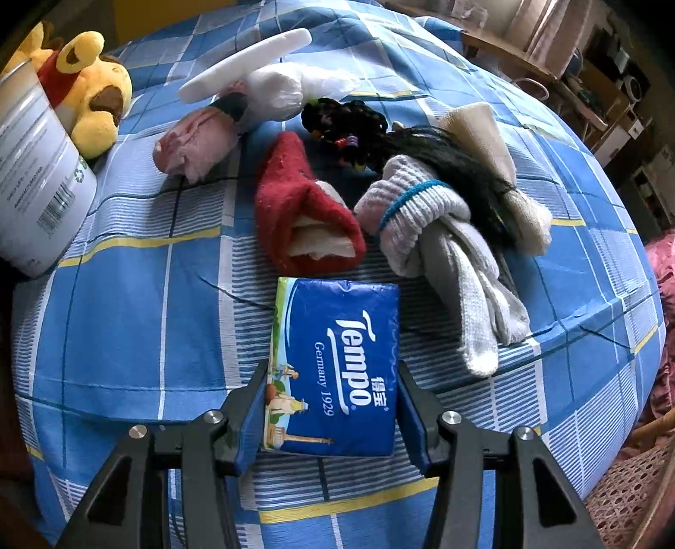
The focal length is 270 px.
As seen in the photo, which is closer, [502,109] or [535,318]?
[535,318]

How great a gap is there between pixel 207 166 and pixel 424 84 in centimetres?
27.1

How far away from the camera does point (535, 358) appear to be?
12.6cm

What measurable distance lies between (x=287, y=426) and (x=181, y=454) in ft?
0.141

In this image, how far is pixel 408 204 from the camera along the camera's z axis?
11.3cm

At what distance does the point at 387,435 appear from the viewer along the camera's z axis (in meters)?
0.086

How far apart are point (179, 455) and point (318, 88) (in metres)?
0.214

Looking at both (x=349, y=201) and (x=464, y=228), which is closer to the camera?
(x=464, y=228)

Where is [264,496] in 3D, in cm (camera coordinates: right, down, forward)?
(-3.2, 9.9, 8.4)

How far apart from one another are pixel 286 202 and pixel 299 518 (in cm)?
14.5

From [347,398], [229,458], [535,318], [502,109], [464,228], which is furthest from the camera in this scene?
[502,109]

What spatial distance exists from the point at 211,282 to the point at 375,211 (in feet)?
0.312

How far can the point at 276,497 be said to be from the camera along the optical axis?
8.5cm

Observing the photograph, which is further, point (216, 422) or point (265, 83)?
point (265, 83)

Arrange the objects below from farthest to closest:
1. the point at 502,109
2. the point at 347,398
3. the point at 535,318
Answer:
the point at 502,109, the point at 535,318, the point at 347,398

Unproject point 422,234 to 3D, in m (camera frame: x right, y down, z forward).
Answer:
(0.038, -0.018, 0.114)

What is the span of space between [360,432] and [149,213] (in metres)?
0.189

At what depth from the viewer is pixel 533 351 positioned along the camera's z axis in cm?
12.8

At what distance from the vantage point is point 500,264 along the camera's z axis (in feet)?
0.507

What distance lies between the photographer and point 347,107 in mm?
148

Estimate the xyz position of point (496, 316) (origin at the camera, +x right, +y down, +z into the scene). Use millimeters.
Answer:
(74, 18, 106)

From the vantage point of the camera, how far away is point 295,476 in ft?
0.306

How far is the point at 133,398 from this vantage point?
0.322ft
